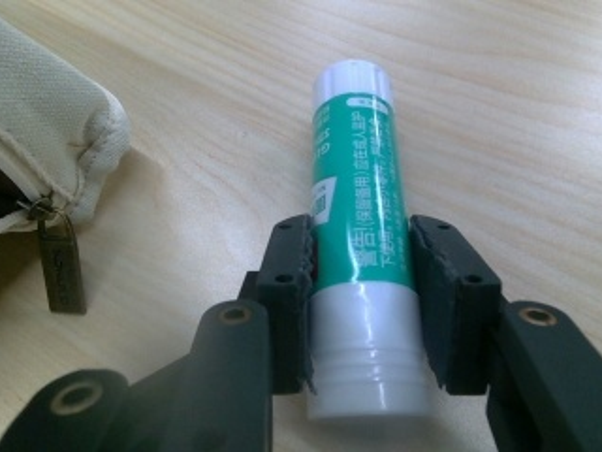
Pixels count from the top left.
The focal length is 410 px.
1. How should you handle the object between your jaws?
Grip it evenly on both sides with light pressure so the round tube doesn't roll or get crushed.
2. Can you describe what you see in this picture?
A white and green glue stick lies on a light wood surface between two black gripper jaws, with part of a cream fabric zip pouch on the left.
3. Estimate the distance between the camera and the glue stick @ 360,226.
Around 8.9 cm.
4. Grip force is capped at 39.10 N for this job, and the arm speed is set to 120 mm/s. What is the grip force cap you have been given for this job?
39.10 N
